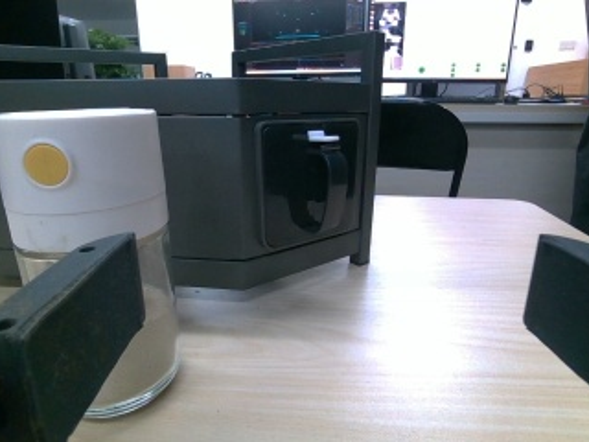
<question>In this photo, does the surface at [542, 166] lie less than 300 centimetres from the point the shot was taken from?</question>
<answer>Yes.</answer>
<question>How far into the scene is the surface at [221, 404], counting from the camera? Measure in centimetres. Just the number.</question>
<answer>17.9</answer>
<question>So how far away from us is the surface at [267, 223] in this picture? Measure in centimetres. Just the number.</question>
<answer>25.0</answer>
